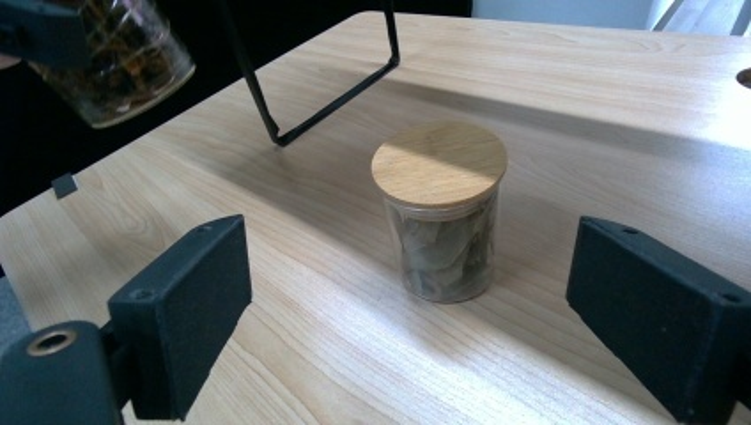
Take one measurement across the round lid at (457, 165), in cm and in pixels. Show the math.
Actual size ≈ 6.5 cm
Opposite edges: (372, 165), (505, 165)
Size in pixels = 505 − 372 = 133 px
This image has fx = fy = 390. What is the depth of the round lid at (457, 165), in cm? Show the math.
Distance = focal length × actual size ÷ size in pixels = 390 × 6.5 ÷ 133 = 19.1 cm
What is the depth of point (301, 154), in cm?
37.5
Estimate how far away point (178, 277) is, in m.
0.069
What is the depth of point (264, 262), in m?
0.282
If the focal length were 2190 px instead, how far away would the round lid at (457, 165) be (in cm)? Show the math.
Distance = focal length × actual size ÷ size in pixels = 2190 × 6.5 ÷ 133 = 107.0 cm
